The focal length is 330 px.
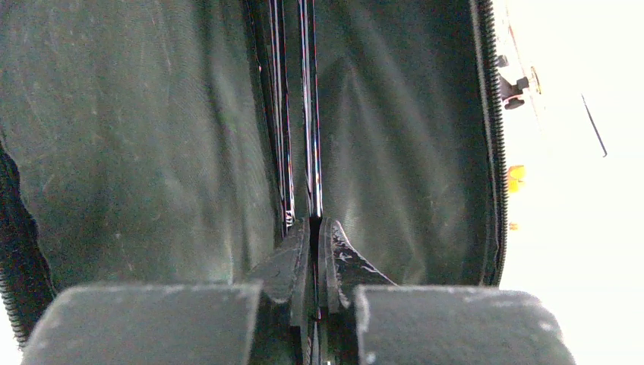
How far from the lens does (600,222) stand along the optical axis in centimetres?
60.1

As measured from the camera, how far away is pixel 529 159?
681 millimetres

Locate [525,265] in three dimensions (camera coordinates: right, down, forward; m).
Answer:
(0.414, 0.162, 0.665)

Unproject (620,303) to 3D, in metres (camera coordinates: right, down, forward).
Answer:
(0.523, 0.207, 0.569)

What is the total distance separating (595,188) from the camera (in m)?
0.611

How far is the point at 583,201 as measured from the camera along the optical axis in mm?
621

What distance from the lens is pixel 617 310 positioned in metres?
0.570

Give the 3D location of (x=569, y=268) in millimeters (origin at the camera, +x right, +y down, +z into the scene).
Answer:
(471, 159, 620)

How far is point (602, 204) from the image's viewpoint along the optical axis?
602 millimetres

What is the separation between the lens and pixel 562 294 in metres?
0.621

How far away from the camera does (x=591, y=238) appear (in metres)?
0.606

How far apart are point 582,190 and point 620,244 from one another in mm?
111

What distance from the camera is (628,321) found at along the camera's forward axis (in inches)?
22.02
